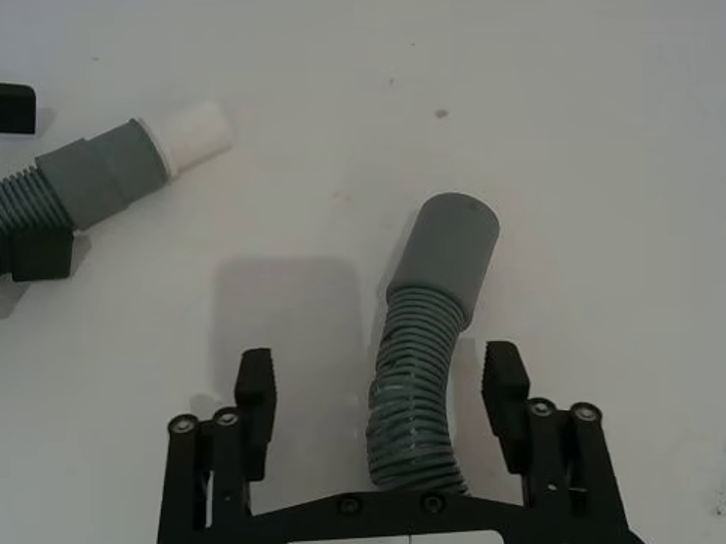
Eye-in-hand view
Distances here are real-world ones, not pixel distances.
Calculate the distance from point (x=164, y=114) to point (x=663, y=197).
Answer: About 18.0 cm
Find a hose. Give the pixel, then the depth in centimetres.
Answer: (x=433, y=284), 15.7 cm
